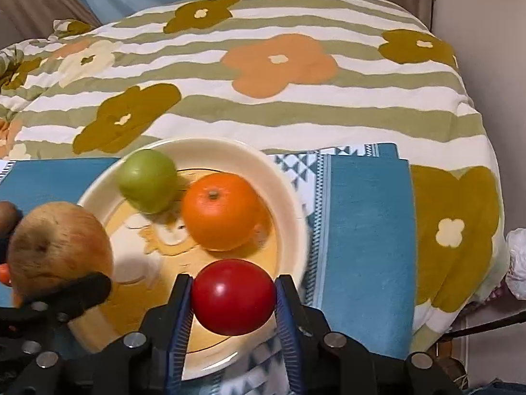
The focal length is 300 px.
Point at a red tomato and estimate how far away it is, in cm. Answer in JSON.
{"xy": [234, 295], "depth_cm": 10.5}
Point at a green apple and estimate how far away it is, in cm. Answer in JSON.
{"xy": [149, 180], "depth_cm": 22.0}
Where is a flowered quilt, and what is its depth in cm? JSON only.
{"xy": [280, 84], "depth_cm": 61.3}
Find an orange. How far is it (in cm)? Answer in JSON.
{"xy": [222, 211], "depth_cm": 19.4}
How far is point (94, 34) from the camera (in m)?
1.005
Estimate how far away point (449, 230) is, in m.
0.356
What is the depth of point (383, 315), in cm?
17.3
